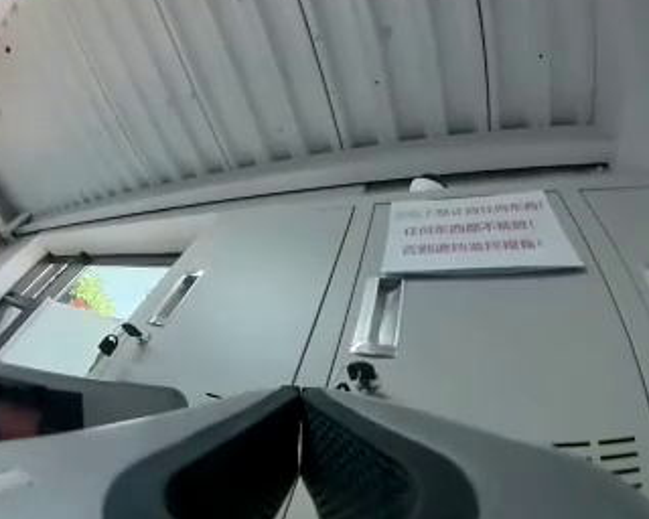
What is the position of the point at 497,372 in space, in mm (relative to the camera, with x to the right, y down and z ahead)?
(136, 89, 220)

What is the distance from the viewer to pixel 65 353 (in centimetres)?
156.8

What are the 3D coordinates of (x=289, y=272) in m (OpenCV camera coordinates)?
(-0.044, 0.017, 0.383)

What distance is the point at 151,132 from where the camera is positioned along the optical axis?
1711 millimetres

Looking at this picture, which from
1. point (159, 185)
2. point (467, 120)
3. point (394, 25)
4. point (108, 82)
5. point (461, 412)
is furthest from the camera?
point (159, 185)

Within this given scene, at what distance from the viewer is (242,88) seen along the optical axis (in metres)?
1.399

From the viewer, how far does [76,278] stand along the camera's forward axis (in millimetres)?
2343

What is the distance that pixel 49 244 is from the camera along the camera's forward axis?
104.71 inches

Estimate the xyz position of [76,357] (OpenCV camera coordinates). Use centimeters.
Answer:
(-150.3, 62.8, 151.3)

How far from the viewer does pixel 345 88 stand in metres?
1.295

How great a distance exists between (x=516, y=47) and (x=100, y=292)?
9.750ft

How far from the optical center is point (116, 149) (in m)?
1.876

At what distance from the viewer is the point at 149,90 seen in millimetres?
1501

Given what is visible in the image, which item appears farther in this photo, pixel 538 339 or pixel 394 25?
pixel 394 25

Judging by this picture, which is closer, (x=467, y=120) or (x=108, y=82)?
(x=467, y=120)

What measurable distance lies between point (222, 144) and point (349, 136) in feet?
2.483

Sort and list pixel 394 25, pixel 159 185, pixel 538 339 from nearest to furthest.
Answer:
pixel 538 339
pixel 394 25
pixel 159 185

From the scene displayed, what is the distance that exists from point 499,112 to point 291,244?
1286 mm

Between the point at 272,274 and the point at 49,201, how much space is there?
3.738 meters

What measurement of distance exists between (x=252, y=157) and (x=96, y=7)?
4.371 ft

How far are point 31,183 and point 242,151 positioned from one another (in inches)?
113.47

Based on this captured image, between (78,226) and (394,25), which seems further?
(78,226)

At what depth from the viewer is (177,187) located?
1.843 m
